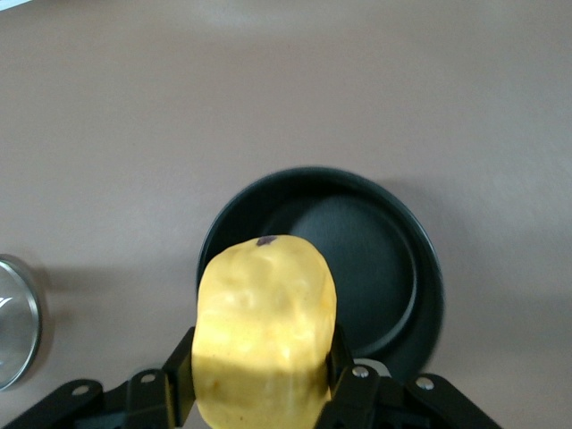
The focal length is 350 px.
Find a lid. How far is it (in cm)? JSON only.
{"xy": [21, 321], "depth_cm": 40.3}
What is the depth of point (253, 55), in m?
0.34
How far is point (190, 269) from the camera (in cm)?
35.3
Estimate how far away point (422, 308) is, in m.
0.28
